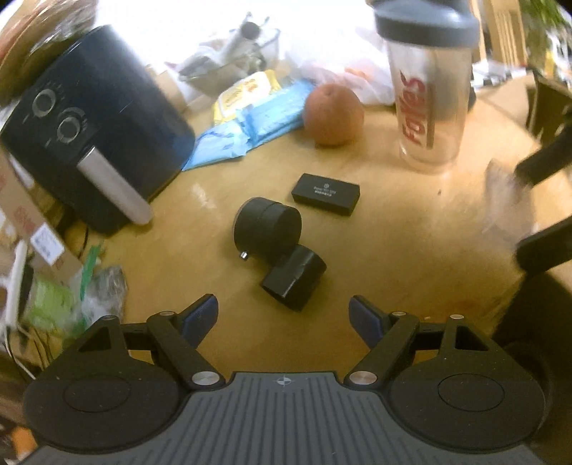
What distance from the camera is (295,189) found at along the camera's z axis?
0.922ft

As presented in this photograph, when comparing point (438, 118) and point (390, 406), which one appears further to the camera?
point (438, 118)

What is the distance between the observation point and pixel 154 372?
5.8 cm

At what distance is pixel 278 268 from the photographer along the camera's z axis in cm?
21.1

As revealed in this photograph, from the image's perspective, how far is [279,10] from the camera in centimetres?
46.9

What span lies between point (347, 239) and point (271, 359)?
0.13 metres

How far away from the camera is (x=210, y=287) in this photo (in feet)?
0.90

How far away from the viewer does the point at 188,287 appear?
286 millimetres

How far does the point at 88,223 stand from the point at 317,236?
0.38 meters

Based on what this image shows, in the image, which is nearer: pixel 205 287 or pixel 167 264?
pixel 205 287

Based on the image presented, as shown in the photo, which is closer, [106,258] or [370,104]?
[370,104]

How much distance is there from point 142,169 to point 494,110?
1.754 ft

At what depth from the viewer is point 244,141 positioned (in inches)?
13.97

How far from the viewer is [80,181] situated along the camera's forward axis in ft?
0.95

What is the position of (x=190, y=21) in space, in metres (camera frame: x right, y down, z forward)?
(-0.233, -0.539, 0.464)

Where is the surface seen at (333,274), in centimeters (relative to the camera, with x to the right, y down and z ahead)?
(4.5, 3.2, 23.8)

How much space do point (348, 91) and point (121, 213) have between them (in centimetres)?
37.5

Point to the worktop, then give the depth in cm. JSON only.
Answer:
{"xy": [375, 250], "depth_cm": 23.4}

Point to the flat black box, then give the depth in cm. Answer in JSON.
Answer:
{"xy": [325, 195], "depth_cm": 26.5}
